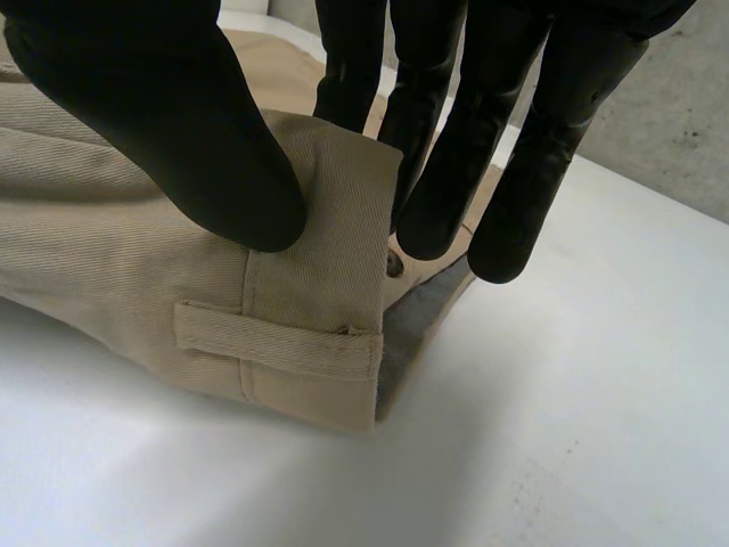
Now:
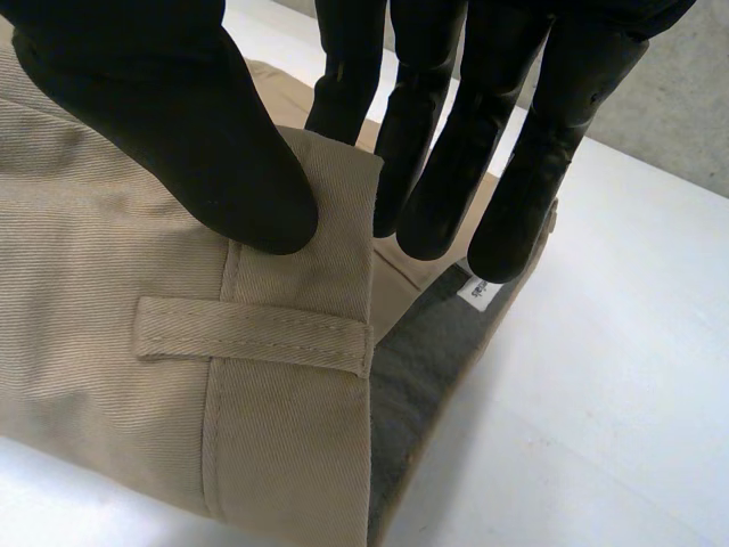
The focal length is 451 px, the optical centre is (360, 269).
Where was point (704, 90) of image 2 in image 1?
out of view
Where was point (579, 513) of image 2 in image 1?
out of view
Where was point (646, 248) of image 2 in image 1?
out of view
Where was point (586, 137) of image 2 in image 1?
[678, 203]
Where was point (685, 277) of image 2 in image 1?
out of view
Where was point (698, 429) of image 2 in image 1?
out of view
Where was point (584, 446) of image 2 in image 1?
out of view
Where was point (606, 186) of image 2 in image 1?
[708, 258]
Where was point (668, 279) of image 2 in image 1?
out of view
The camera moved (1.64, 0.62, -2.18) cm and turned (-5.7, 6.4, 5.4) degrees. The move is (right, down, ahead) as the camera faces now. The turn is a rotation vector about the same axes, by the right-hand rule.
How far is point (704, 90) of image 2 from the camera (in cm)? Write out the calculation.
In image 1: out of view, so can't triangulate
Estimated depth ≈ 53.0 cm
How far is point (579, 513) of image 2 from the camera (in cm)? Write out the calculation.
In image 1: out of view, so can't triangulate
Estimated depth ≈ 16.7 cm
